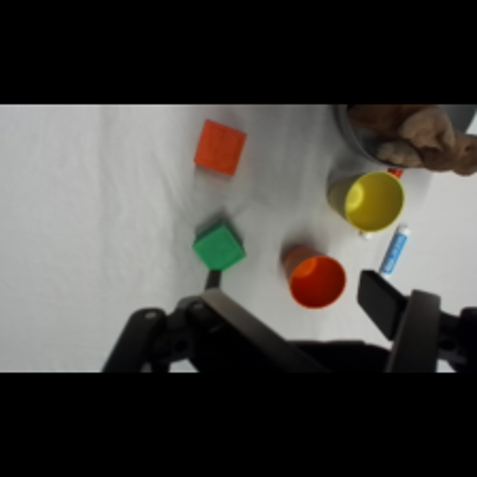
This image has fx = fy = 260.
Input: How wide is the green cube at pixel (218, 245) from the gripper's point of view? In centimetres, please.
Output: 6.4
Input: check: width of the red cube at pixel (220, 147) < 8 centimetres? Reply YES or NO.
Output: YES
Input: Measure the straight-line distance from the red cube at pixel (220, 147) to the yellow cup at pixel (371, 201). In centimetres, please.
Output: 24.3
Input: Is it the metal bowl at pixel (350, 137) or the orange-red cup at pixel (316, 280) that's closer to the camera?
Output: metal bowl
